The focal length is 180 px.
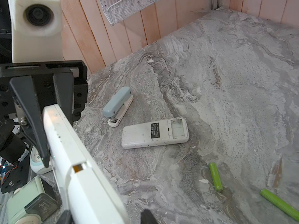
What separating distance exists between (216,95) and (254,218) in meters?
0.231

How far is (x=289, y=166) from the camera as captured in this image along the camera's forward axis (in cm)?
31.2

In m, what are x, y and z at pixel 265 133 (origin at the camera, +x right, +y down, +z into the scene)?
(0.184, 0.035, 0.353)

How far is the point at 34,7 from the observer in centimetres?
11.2

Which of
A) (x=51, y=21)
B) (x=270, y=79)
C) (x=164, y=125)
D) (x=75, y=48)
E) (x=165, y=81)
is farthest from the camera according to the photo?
(x=75, y=48)

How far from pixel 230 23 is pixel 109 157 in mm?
526

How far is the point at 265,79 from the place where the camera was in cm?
43.5

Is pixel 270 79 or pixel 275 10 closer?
pixel 270 79

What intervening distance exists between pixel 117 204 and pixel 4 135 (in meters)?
0.439

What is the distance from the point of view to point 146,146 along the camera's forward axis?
1.227ft

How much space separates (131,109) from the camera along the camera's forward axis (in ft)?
1.514

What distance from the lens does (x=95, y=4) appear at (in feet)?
1.920

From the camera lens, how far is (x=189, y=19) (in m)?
0.752

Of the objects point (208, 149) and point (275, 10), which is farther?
point (275, 10)

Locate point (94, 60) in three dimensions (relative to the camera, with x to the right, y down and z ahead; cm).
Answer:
(-22.4, -19.5, 68.6)

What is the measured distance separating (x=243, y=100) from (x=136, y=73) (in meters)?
0.286

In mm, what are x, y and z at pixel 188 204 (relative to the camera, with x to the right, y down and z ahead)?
(56, 135, 294)

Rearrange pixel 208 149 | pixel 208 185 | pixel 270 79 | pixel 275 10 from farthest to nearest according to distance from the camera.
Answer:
pixel 275 10 > pixel 270 79 > pixel 208 149 > pixel 208 185

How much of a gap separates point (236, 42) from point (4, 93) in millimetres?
557

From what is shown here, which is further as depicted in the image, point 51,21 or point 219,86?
point 219,86

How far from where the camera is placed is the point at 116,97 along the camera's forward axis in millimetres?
435

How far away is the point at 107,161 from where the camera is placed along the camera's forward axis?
37.2 centimetres

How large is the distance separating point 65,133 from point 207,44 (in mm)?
547
